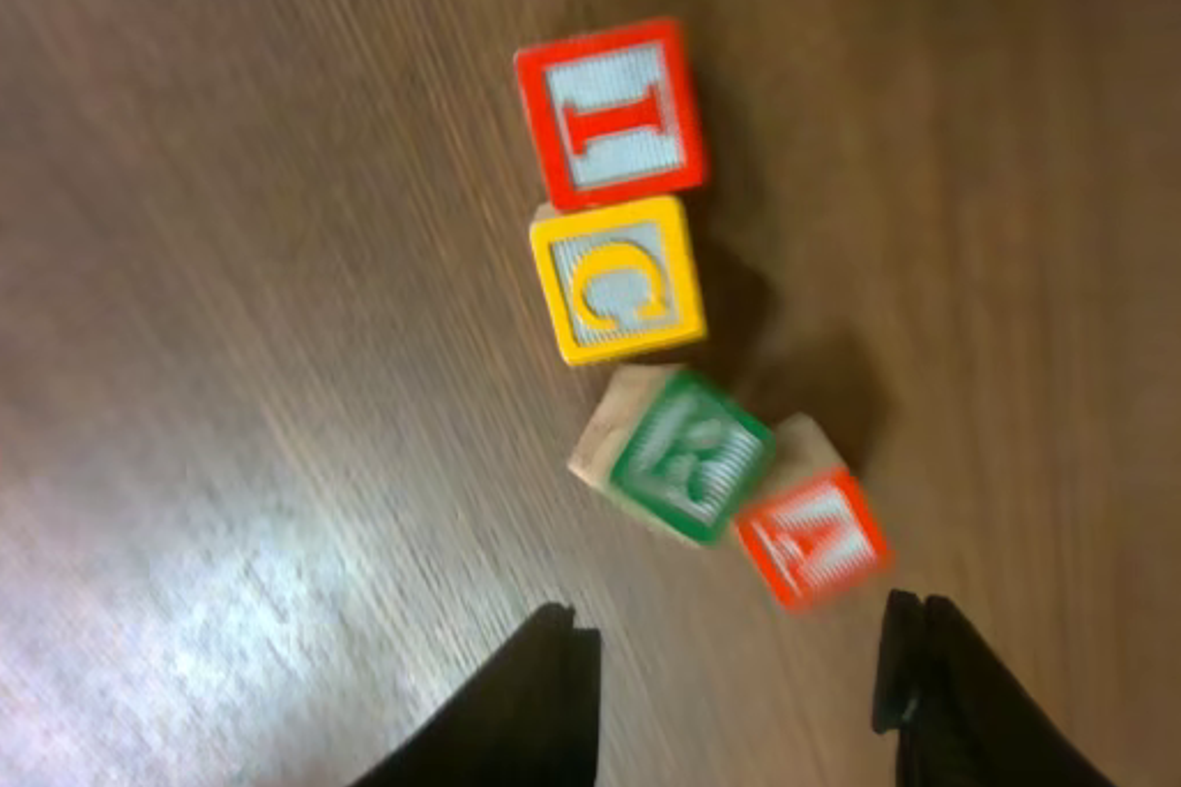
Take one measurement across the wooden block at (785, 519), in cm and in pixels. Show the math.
Real size ≈ 2.9 cm
Opposite edges: (744, 542), (854, 483)
Size in the image = sqrt((854 - 744)^2 + (542 - 483)^2) = 125 px
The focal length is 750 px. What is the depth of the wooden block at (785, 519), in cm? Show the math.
Distance from the camera = focal length * real size / size in the image = 750 * 2.9 / 125 = 17.4 cm
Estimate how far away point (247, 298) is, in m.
0.171
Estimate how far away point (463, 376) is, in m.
0.184
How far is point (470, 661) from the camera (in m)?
0.212
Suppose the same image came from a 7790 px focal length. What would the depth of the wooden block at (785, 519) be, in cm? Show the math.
Distance from the camera = focal length * real size / size in the image = 7790 * 2.9 / 125 = 180.7 cm
